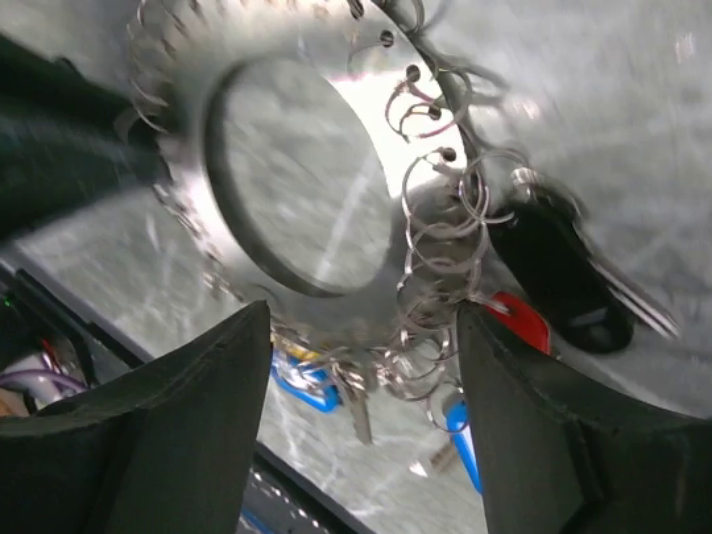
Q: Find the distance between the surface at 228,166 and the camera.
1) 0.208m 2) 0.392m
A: 1
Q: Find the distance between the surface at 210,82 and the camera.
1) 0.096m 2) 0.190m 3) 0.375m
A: 2
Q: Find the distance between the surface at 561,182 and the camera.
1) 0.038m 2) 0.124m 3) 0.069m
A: 2
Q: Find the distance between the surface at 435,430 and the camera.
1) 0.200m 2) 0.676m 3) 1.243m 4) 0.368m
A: 1
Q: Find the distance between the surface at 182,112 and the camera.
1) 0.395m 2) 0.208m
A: 2
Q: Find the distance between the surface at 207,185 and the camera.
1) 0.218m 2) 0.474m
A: 1
